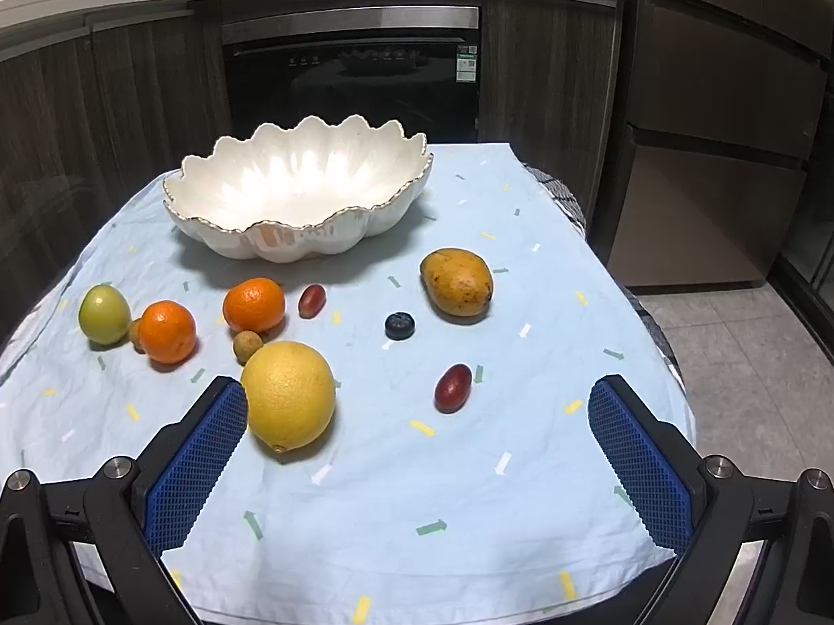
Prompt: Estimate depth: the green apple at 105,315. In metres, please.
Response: approx. 0.249 metres

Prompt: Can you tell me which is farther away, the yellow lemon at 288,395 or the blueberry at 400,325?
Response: the blueberry

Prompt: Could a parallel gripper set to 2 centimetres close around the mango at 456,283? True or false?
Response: false

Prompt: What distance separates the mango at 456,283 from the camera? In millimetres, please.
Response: approx. 289 millimetres

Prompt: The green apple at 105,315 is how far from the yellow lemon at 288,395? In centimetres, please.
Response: approx. 18.6 centimetres

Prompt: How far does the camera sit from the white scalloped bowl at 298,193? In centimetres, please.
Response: approx. 48.1 centimetres

